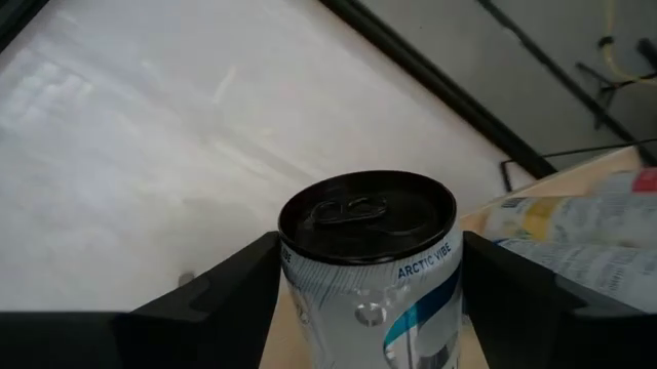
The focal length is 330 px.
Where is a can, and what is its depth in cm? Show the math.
Pixel: (373, 237)
Edges: (283, 270), (460, 270)
Span in pixels = 460 - 283 = 177 px
Real span ≈ 4.7 cm
Depth = focal length * real span / span in pixels = 330 * 4.7 / 177 = 8.8 cm
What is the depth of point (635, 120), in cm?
210.2
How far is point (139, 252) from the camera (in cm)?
28.6
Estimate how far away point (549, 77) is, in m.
1.808
